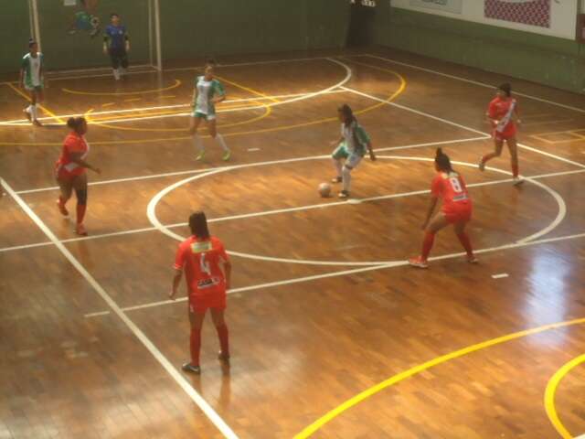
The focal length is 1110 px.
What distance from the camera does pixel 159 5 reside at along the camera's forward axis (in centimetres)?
3384

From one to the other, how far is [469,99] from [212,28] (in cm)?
1066

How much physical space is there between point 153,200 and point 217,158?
3.09m

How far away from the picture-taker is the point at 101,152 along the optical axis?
2194 centimetres

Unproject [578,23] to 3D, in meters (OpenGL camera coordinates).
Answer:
(7.11, 4.88, -27.61)

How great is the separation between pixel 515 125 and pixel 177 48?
17.5 meters

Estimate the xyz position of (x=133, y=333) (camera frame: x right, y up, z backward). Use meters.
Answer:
(-1.85, -1.33, -12.95)

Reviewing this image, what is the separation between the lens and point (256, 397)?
36.9 feet

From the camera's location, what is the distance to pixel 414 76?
99.5 ft

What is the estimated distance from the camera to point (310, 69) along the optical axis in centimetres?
3184

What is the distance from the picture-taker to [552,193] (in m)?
18.6

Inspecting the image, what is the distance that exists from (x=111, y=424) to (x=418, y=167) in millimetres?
10976

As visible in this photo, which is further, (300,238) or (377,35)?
(377,35)

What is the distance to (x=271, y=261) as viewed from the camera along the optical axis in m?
15.4

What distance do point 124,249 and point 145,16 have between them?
19.0 m

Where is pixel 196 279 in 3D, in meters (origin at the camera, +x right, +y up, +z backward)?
(-0.98, -0.61, -11.27)

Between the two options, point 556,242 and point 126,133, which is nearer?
point 556,242

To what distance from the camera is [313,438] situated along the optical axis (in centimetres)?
1034

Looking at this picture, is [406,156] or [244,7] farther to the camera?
[244,7]

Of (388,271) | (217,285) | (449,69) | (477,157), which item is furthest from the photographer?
(449,69)

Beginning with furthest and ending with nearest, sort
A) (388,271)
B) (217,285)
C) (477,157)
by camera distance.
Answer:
(477,157) → (388,271) → (217,285)

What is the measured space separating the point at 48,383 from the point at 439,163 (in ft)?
19.1

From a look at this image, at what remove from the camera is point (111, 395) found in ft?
37.1
